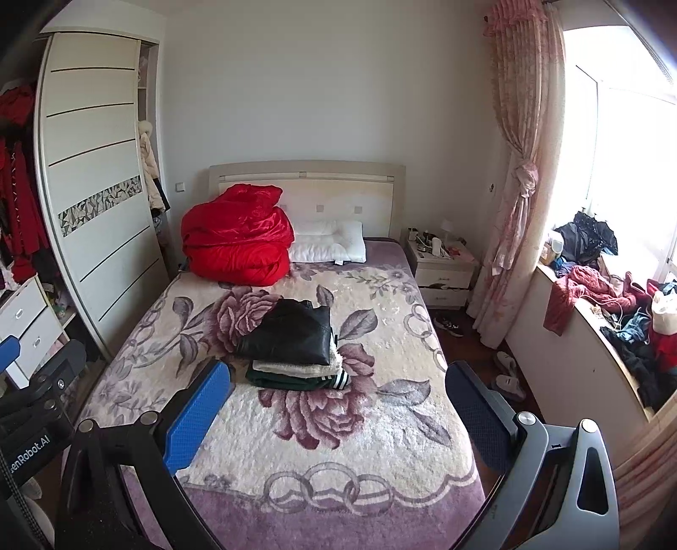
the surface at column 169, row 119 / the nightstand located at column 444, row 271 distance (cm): 207.2
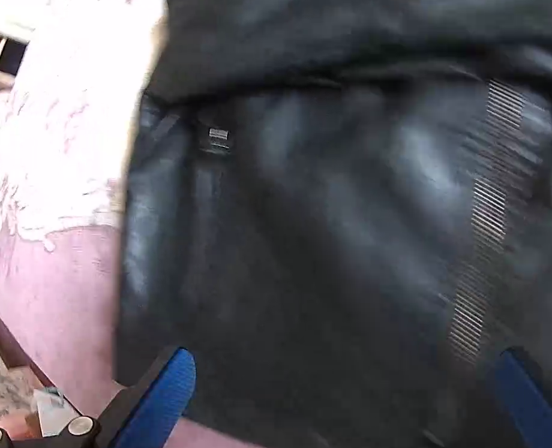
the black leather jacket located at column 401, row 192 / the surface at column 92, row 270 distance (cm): 35.2
